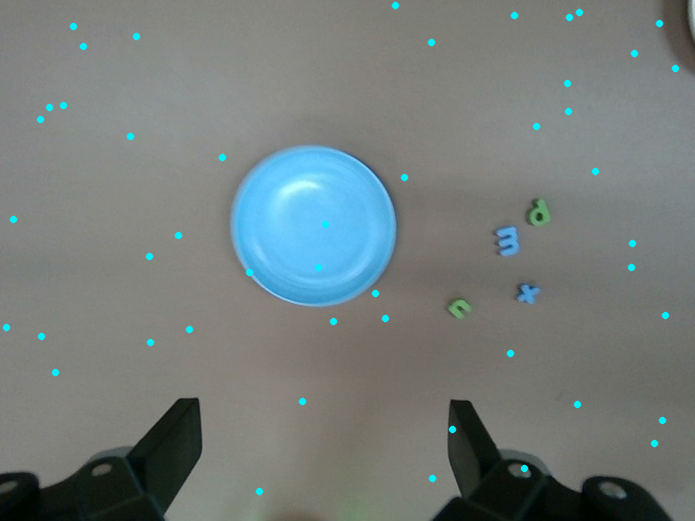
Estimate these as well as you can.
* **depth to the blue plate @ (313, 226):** 0.540 m
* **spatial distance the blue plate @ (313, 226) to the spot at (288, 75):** 0.183 m
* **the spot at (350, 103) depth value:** 0.508 m
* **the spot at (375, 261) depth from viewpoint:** 0.541 m
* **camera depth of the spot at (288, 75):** 0.498 m
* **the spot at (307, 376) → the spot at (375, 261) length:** 0.197 m
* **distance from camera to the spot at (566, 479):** 0.665 m
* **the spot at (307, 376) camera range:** 0.601 m
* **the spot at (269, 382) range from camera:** 0.602 m
